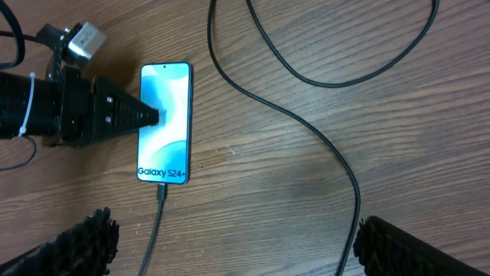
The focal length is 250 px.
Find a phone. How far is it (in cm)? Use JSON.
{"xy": [165, 92], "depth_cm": 32.6}
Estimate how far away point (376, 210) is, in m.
0.271
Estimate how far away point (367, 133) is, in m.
0.274
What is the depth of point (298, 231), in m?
0.291
